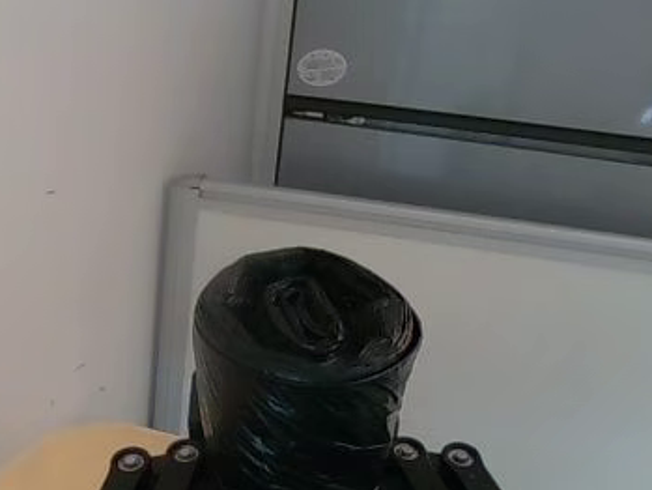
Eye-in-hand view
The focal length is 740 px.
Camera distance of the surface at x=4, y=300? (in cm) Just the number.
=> 56.9
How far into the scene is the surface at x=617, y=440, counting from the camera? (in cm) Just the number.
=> 78.8
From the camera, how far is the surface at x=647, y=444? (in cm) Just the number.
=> 78.5
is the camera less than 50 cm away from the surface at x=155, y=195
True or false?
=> false
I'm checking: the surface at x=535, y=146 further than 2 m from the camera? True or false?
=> false
